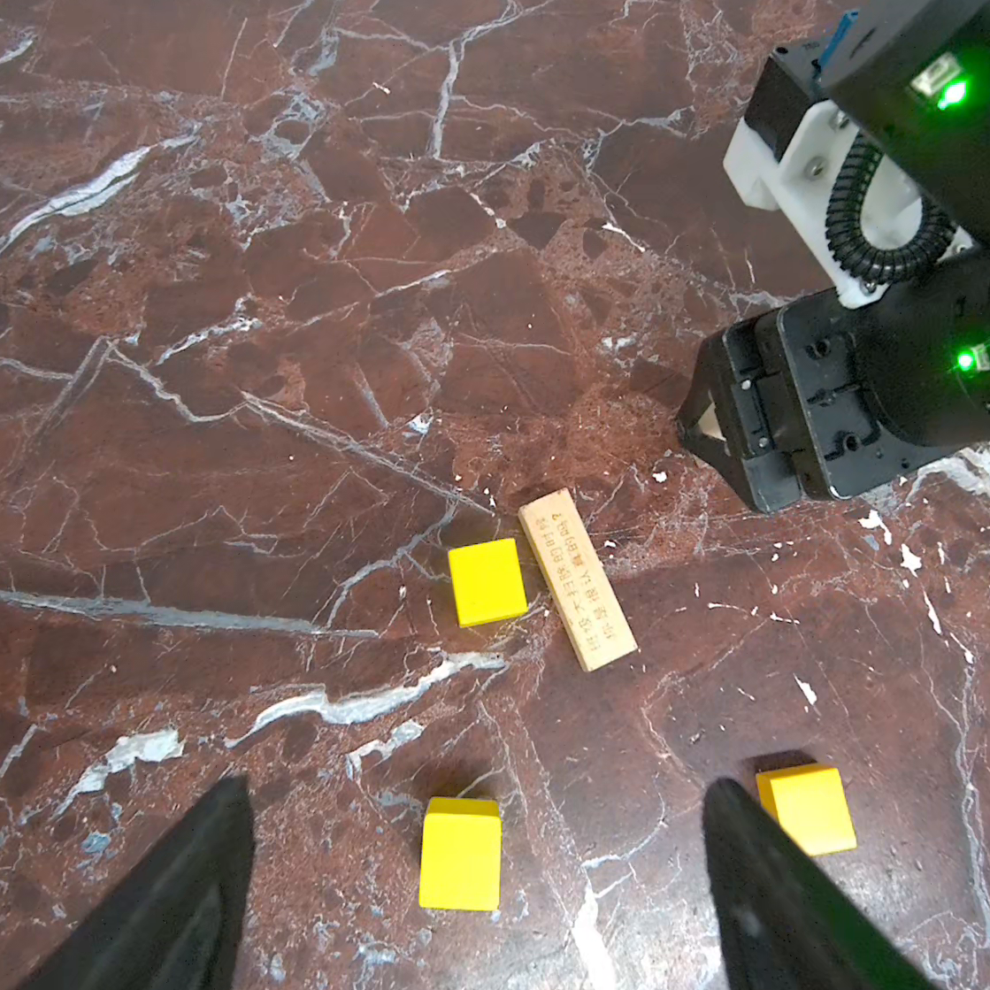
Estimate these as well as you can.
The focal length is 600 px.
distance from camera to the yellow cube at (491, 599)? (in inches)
About 10.0in from the camera.
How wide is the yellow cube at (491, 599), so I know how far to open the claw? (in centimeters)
Looks like 2.9cm.
